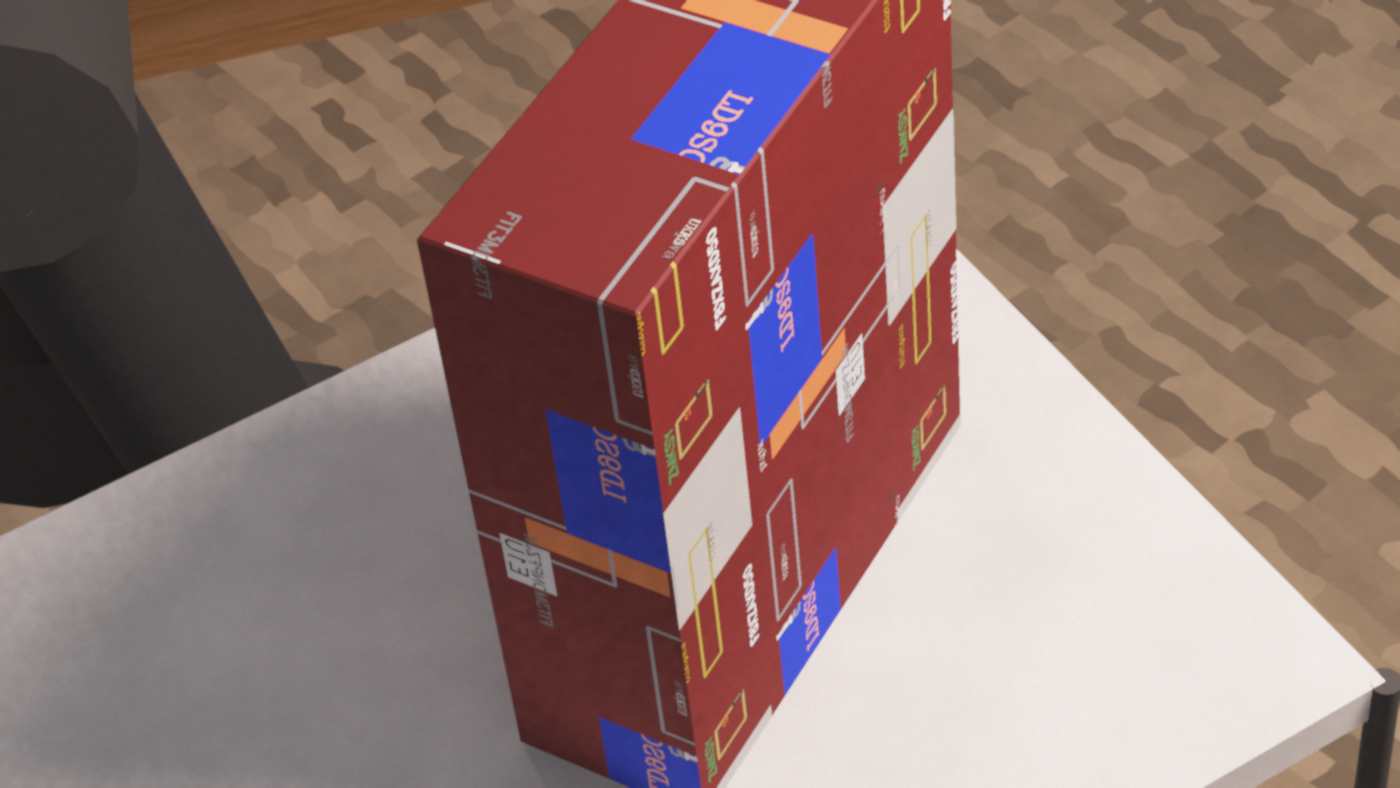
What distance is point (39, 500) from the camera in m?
1.291

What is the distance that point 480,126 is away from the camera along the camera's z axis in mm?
2522

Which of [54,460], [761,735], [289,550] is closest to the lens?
[761,735]

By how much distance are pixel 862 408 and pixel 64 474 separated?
544 mm

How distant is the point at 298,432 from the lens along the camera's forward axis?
941mm

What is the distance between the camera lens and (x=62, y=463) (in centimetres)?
127.7

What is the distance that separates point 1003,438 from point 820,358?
136 mm

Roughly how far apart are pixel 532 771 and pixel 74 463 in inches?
19.23

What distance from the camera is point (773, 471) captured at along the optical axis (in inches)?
31.20

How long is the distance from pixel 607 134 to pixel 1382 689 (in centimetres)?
28.0

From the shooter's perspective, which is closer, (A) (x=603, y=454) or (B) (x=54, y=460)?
(A) (x=603, y=454)

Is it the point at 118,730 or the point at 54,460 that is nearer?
the point at 118,730

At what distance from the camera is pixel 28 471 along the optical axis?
1.277 metres

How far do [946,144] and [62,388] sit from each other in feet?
1.751

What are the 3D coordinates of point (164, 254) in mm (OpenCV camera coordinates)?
(-197, -51, 1120)

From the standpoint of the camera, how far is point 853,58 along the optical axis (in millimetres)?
751

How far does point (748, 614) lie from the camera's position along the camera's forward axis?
81.0 centimetres

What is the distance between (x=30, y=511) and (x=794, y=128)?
1633 mm

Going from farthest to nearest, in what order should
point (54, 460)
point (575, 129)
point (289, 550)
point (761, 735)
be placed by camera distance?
point (54, 460)
point (289, 550)
point (761, 735)
point (575, 129)

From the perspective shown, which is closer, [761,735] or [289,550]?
[761,735]

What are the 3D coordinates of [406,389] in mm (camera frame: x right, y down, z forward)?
(-91, -1, 949)

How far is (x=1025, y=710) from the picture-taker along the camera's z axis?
0.848 m

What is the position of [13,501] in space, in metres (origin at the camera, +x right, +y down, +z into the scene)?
(-0.290, 0.045, 1.288)
